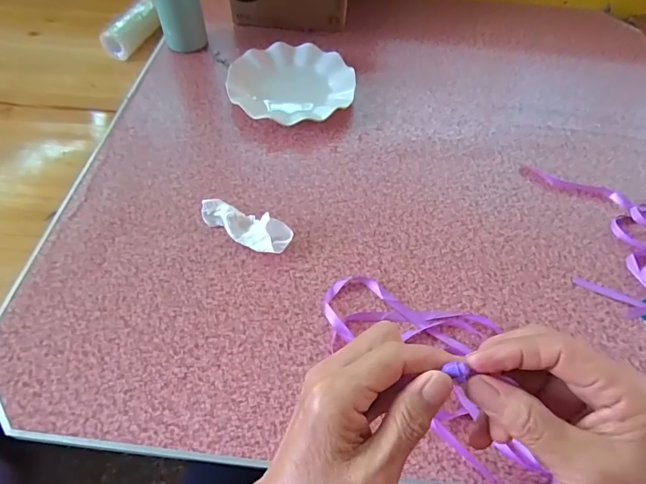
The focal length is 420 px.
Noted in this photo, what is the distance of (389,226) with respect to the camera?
1.604 ft

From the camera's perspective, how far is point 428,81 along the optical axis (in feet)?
2.119

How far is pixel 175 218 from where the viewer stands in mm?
482

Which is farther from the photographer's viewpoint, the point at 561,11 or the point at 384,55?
the point at 561,11

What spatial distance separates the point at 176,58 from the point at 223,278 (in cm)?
41.3

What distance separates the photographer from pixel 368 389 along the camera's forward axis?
218 millimetres

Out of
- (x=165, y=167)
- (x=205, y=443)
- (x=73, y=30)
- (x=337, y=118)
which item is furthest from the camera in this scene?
(x=73, y=30)

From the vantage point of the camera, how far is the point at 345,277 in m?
0.447

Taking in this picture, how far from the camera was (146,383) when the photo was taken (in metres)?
0.377

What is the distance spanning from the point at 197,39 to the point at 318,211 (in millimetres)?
379

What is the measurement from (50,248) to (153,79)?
0.310 metres

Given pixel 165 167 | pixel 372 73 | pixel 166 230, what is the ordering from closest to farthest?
pixel 166 230, pixel 165 167, pixel 372 73

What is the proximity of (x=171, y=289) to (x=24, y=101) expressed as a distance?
0.422 meters

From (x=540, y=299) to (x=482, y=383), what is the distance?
26.0 cm

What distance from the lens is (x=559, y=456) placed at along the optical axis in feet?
0.659

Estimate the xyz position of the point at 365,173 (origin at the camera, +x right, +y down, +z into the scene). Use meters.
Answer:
(0.055, -0.088, 0.535)

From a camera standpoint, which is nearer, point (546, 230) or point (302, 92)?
point (546, 230)

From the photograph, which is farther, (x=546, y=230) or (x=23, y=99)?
(x=23, y=99)

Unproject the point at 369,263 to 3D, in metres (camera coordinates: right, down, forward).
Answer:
(0.051, 0.024, 0.458)

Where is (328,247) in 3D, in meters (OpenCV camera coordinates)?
(0.006, 0.006, 0.469)

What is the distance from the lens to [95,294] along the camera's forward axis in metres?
0.424

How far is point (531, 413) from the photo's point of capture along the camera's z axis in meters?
0.208

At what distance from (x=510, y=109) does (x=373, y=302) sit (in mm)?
389
